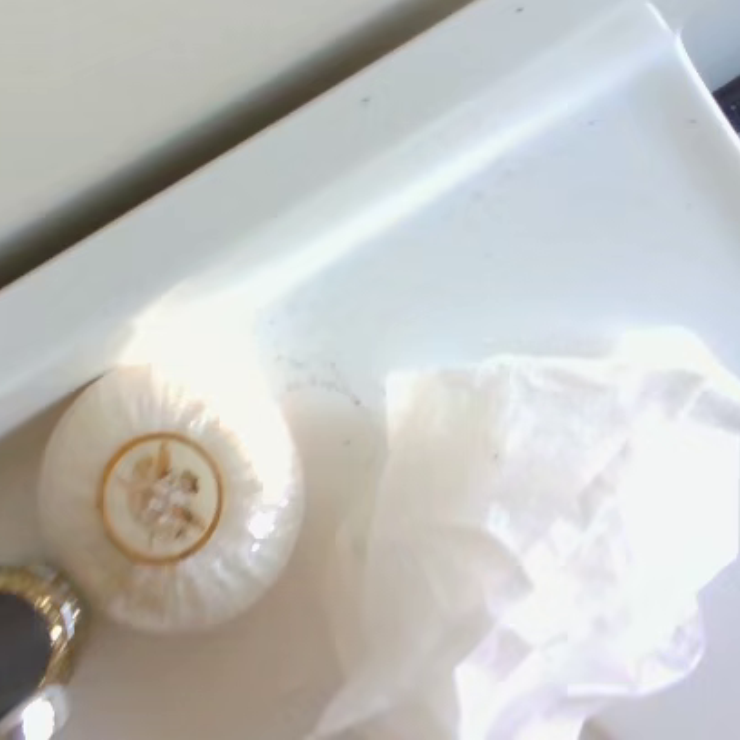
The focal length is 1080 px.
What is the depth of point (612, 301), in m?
0.281
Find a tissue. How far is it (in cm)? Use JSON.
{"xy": [550, 543], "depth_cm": 23.7}
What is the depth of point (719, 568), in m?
0.261
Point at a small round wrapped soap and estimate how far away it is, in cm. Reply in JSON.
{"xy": [173, 496], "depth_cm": 24.7}
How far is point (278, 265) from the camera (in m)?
0.280
